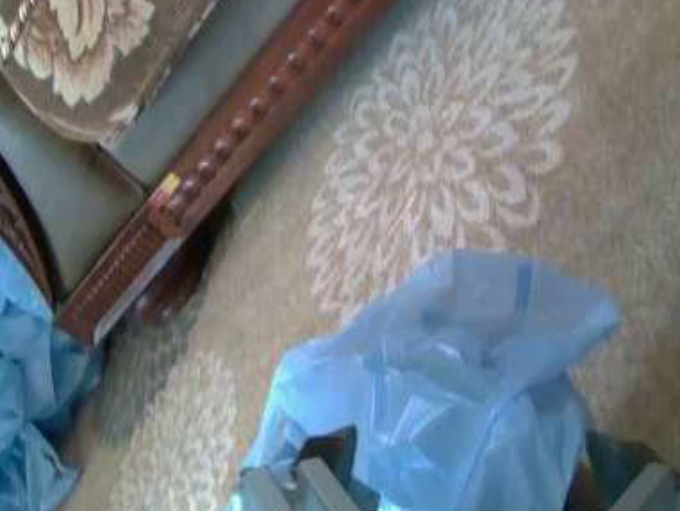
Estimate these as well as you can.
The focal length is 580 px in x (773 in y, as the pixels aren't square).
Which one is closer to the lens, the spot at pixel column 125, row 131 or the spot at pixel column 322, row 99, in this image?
The spot at pixel column 125, row 131
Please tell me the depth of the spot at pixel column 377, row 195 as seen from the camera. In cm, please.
~82.2 cm
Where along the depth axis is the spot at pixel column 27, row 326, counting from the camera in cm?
~122.4 cm
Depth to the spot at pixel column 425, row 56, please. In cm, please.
~86.9 cm
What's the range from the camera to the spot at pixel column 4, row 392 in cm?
~117.7 cm
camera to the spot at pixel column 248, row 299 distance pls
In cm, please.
~97.0 cm
